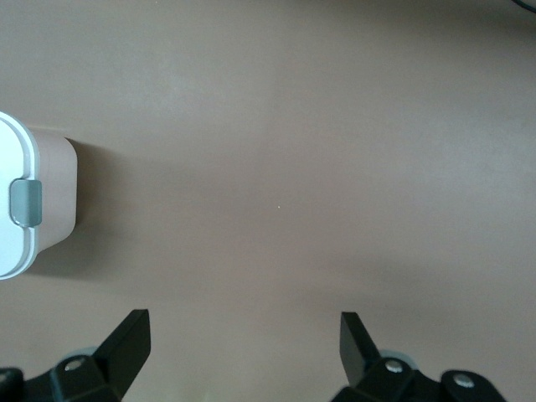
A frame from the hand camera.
Prompt: Is the lid at (19, 154) to your left, gripper-wise? (yes/no)
Response: Yes.

Prompt: wrist camera: gripper needs up or down to point at the lid at (19, 154)?
Response: Up.

Prompt: How far must you still advance to be level with the lid at (19, 154)? Round it. Spell it out.
Response: Twenty-five centimetres.

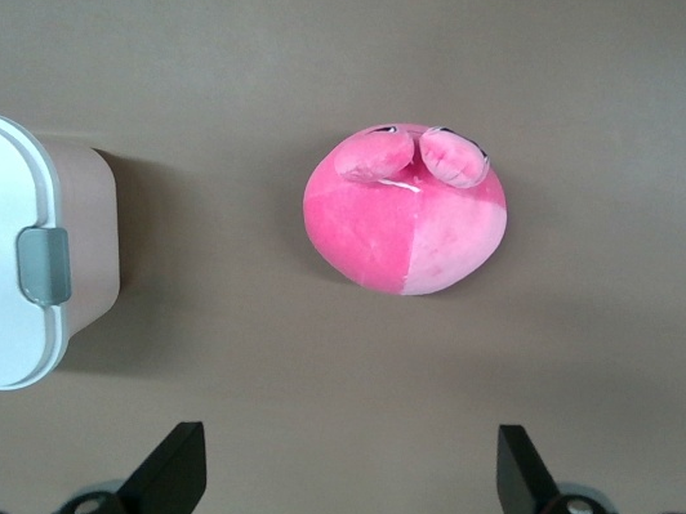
Prompt: Is the lid at (21, 246) to your left, gripper-wise? (yes/no)
Response: Yes.

Prompt: wrist camera: gripper needs up or down to point at the lid at (21, 246)?
Response: Up.

Prompt: How far must you still advance to be level with the toy at (405, 208)? Round it. Spell it out.
Response: Twenty-four centimetres.

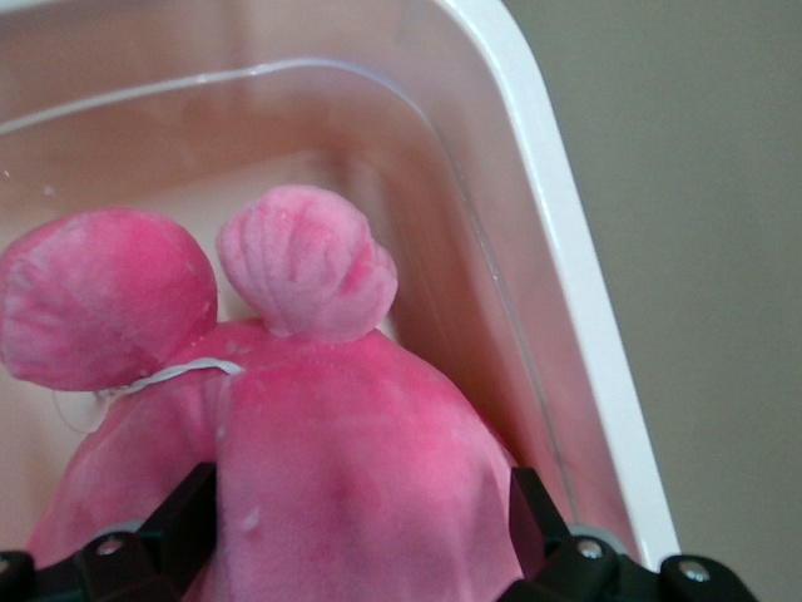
Prompt: Is the tub at (177, 107) to your left, gripper-wise? (yes/no)
Response: Yes.

Prompt: wrist camera: gripper needs up or down to point at the tub at (177, 107)?
Response: Up.

Prompt: How far must you still advance to be level with the tub at (177, 107)? Round it. Spell it out.
Response: Three centimetres.

